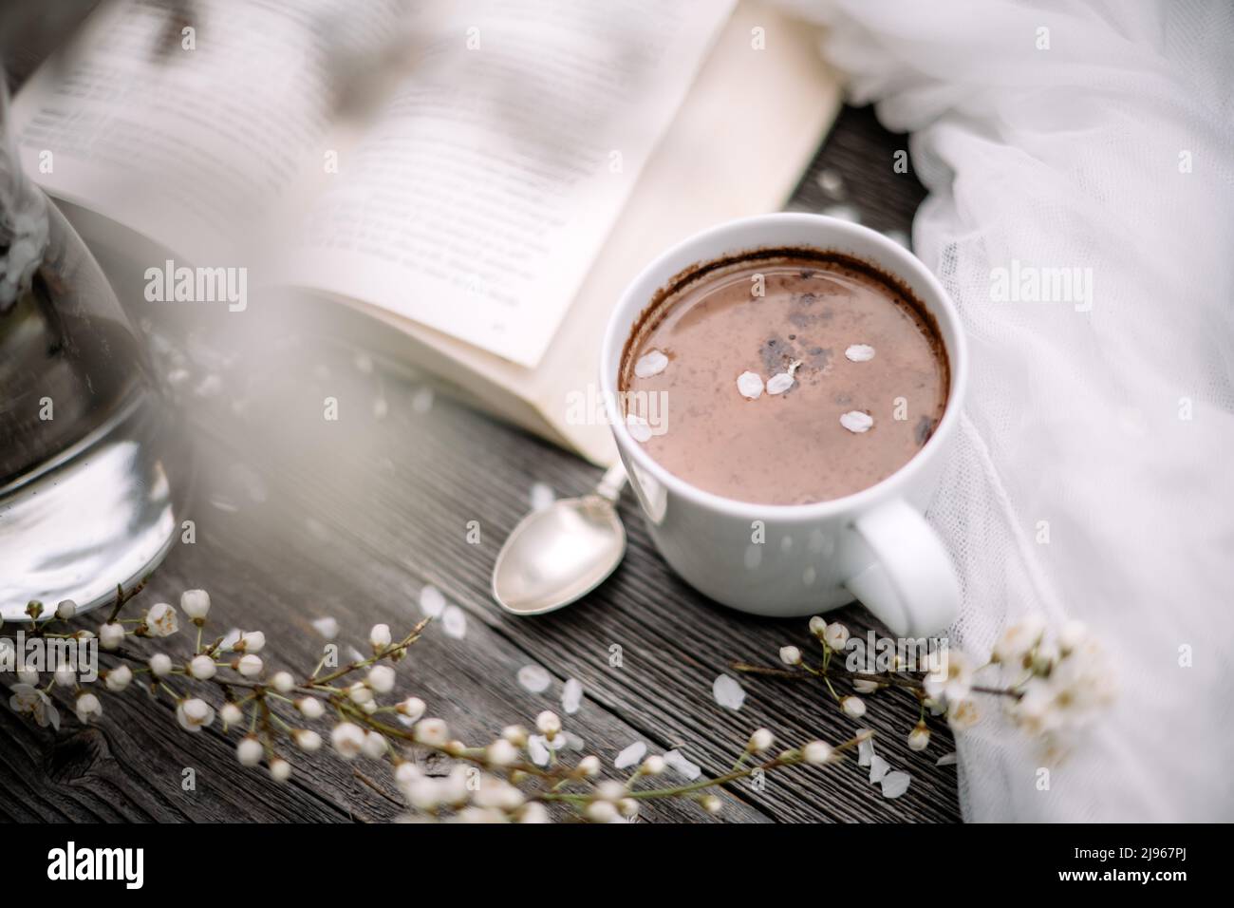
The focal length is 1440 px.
Question: What's the camera's distance to the silver spoon? Round it. Don't use digits.
Answer: thirty-seven centimetres

Question: Which object, the point at [858, 339] or the mug handle near [906, 571], has more distance to the camera?
Answer: the point at [858, 339]

Question: I'm trying to tell which is farther from the camera, the point at [283, 5] or the white ceramic mug.
Answer: the point at [283, 5]

